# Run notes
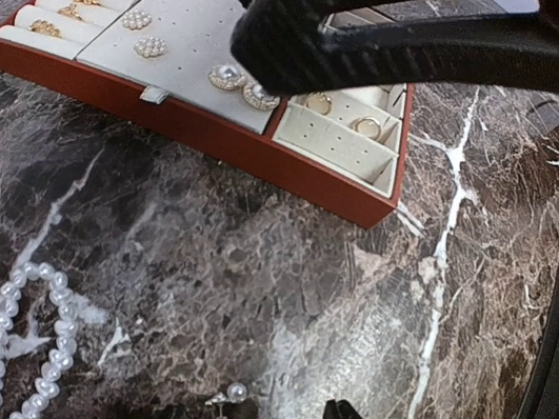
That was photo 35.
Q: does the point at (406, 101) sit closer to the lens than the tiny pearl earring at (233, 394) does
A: nope
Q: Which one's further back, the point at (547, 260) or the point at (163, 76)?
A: the point at (547, 260)
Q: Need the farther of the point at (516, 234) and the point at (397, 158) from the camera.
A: the point at (516, 234)
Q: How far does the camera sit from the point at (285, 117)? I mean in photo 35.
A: around 0.148 metres
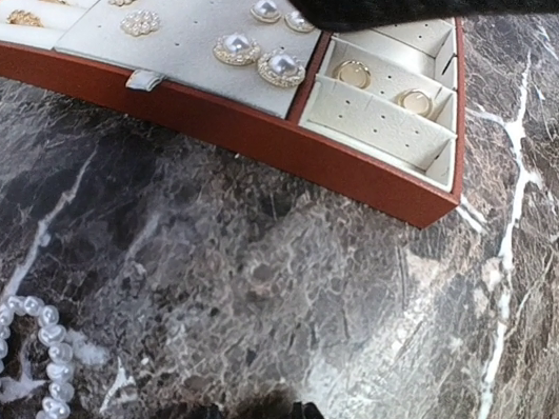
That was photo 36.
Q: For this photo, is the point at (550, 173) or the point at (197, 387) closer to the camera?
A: the point at (197, 387)
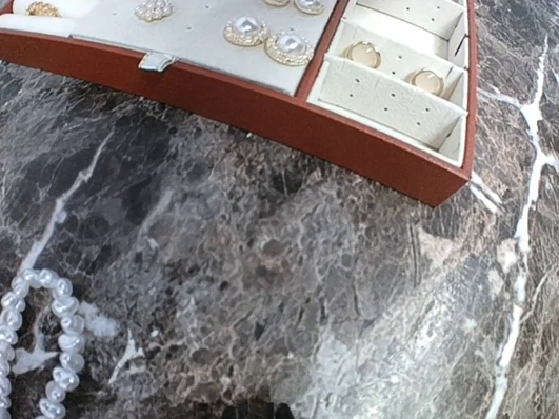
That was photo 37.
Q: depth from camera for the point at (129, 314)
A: around 0.101 metres
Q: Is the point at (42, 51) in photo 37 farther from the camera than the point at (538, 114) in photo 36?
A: nope
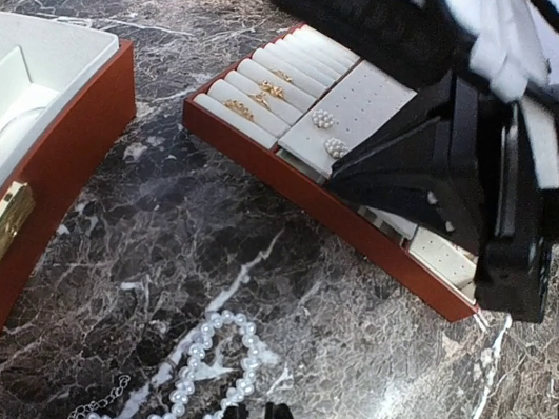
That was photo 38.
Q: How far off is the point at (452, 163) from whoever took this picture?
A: around 0.102 metres
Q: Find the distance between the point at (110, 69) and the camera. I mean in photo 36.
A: around 0.104 metres
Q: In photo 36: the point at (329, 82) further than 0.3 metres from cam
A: nope
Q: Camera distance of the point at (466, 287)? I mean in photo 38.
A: around 0.193 metres
